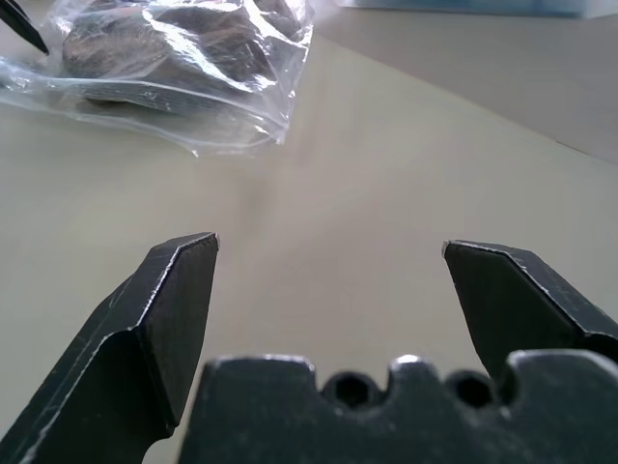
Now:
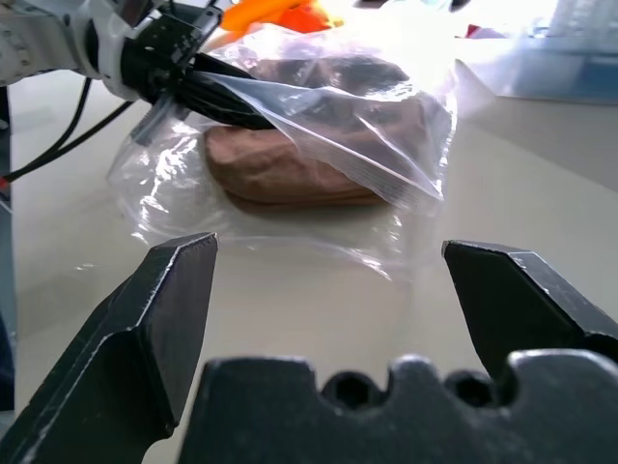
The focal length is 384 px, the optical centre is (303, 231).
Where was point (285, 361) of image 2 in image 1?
on the gripper
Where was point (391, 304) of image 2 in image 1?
[235, 189]
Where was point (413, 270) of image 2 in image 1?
[256, 160]
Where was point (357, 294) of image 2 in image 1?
[205, 184]
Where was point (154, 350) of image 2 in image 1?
on the gripper
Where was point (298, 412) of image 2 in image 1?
on the gripper
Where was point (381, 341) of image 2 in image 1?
[224, 217]
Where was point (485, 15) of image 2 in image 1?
out of view
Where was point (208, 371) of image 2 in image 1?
on the gripper
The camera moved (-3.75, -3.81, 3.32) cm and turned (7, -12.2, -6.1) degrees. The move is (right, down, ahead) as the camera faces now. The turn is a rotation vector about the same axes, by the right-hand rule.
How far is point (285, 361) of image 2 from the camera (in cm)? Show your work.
In image 1: it moves with the camera, so can't triangulate
Depth ≈ 5.1 cm
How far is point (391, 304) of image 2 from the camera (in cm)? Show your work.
In image 1: (235, 189)
Lens distortion: small
Corrected for the turn = (235, 189) rotated by (-7, 12.2, 6.1) degrees = (320, 234)
Parallax in x = 320 − 391 = -71 px
Pixels from centre = 320 − 303 = 17 px
Depth = (focal length × move right − pixels from centre × move ahead) / parallax = (384 × (-3.75) − 17 × 3.32) / (-71) = (-1440 − 56.44) / (-71) = -1496.44 / (-71) = 21.1 cm
